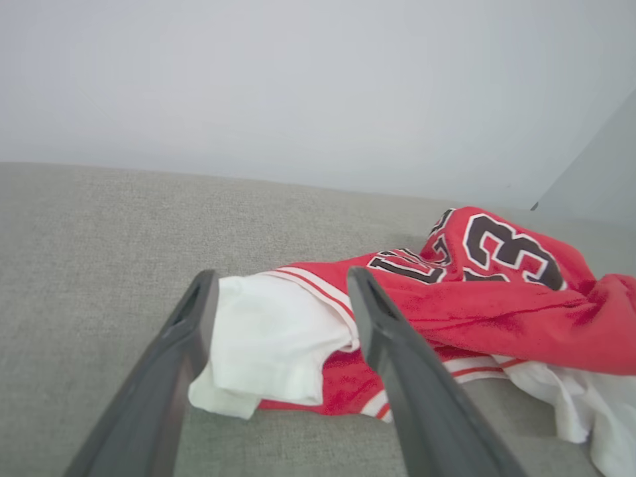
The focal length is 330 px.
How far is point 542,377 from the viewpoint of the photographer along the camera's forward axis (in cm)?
22.0

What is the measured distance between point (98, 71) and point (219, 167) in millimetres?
191

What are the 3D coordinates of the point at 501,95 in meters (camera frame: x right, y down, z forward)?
(0.279, -0.219, 0.515)

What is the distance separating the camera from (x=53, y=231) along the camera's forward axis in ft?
0.790

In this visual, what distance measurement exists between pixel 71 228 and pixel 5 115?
260 mm

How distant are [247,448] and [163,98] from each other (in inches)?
15.65

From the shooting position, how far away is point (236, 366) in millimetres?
169

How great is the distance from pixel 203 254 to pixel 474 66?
457 mm

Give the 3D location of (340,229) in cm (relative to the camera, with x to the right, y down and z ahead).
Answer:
(2.2, -0.9, 33.2)

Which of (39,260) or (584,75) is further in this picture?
(584,75)

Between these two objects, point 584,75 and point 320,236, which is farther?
point 584,75

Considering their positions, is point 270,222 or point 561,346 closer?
point 561,346

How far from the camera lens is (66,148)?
40.2 centimetres

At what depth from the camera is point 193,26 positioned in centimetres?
34.7

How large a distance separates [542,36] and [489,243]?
1.277 ft

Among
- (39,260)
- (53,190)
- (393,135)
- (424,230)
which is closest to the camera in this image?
(39,260)

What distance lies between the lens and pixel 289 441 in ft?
0.582

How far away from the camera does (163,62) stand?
363 millimetres

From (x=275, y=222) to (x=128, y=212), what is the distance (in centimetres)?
13.5

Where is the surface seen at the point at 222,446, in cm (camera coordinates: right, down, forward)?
(-5.0, 10.8, 16.6)

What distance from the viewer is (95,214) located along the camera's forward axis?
0.266 meters

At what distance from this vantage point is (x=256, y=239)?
0.289 metres

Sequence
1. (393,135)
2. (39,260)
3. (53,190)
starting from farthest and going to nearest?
1. (393,135)
2. (53,190)
3. (39,260)
